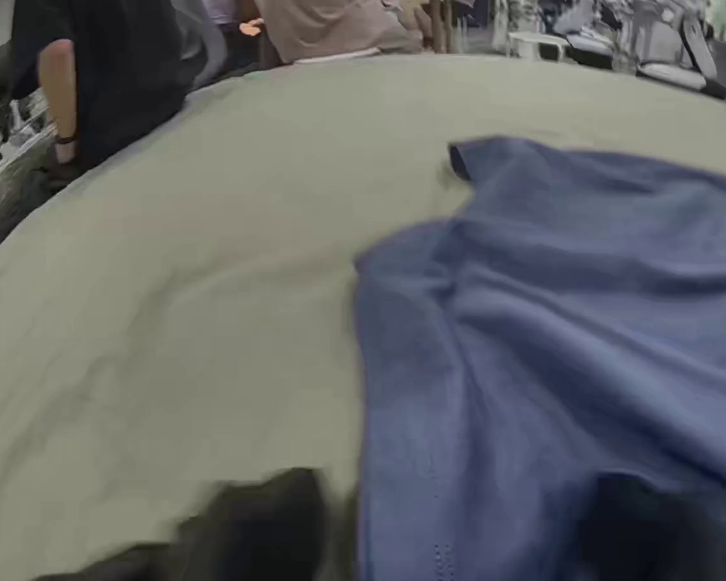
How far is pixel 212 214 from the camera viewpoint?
0.908 feet

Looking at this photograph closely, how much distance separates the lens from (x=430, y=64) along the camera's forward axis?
0.63 m

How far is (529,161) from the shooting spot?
0.21m

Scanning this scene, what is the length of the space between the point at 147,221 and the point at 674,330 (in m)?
0.41

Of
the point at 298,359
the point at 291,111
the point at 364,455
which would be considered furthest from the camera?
the point at 291,111

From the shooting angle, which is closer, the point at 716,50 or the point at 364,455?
the point at 364,455

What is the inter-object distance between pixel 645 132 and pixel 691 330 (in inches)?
11.89

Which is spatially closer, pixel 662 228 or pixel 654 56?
pixel 662 228

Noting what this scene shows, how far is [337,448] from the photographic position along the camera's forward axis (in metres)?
0.12

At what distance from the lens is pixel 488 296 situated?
16.7cm

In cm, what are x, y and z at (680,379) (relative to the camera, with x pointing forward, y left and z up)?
(12.0, -14.6, -4.1)

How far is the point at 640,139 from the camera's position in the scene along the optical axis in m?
0.29

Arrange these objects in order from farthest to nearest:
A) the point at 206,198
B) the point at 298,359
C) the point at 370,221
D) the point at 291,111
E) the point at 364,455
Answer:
the point at 291,111, the point at 206,198, the point at 370,221, the point at 298,359, the point at 364,455

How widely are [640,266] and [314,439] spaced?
7.39 inches

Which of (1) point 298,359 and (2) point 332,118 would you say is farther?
(2) point 332,118

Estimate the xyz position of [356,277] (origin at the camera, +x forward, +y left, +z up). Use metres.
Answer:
(0.182, 0.003, 0.006)

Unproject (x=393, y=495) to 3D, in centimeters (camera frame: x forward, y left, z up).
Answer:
(11.7, -0.8, -7.3)

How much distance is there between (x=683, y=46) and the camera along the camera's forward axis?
1.61 metres

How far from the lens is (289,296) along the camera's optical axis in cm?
18.6

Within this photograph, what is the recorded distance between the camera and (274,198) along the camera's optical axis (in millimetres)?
271

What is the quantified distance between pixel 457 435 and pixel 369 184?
0.624 ft

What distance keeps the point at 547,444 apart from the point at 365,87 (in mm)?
550

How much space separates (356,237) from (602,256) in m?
0.14
